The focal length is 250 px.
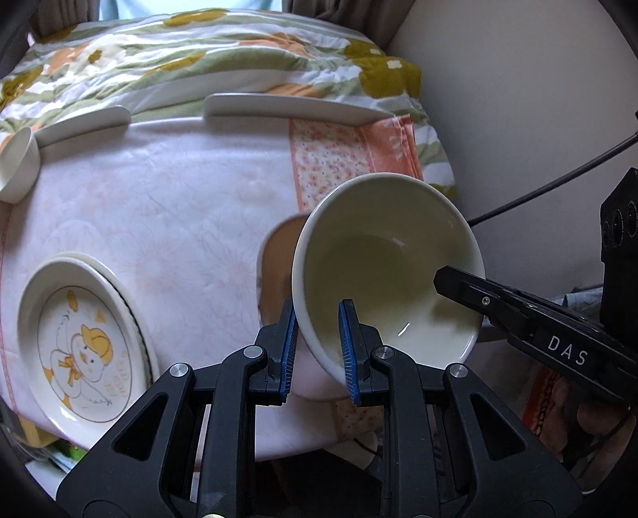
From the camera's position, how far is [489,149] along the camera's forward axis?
0.626 metres

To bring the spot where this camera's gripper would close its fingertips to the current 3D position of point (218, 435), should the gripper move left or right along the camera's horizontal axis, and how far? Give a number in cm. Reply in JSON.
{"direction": "left", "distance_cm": 2.4}

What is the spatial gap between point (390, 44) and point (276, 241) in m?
1.432

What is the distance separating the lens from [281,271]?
0.180m

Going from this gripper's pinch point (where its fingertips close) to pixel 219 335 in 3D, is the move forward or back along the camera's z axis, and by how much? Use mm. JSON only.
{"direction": "forward", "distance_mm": 78}

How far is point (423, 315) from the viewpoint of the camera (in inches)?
5.63

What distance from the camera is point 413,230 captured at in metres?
0.141

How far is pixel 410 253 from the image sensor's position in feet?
0.488

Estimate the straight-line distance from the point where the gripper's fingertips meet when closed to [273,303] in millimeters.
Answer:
54

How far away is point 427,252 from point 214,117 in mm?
292

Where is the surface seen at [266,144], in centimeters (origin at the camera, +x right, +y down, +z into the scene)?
(-6.6, -13.0, 28.8)

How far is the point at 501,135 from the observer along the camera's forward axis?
572 mm

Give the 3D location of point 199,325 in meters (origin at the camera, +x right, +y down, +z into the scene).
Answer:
(-0.112, 0.074, 0.205)

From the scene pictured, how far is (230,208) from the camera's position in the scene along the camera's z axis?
0.250 m

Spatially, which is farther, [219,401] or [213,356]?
[213,356]

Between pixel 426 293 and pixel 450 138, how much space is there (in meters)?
0.882

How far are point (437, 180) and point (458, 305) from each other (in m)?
0.589

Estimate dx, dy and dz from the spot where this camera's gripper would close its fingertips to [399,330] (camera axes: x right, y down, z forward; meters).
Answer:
(0.052, 0.019, 0.017)

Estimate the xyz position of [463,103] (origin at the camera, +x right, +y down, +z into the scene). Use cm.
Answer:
(54.0, -53.5, 68.2)

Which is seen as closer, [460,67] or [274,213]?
[274,213]

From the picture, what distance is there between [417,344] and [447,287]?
0.039 metres

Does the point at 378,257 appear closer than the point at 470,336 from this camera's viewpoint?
No

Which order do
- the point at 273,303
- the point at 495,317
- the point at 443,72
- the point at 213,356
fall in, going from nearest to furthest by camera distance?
the point at 495,317
the point at 273,303
the point at 213,356
the point at 443,72

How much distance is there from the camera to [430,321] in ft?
0.454

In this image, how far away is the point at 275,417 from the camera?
19.7 centimetres

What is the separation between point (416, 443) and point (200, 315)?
21.6 cm

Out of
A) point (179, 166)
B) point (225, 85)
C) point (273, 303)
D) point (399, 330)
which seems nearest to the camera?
point (399, 330)
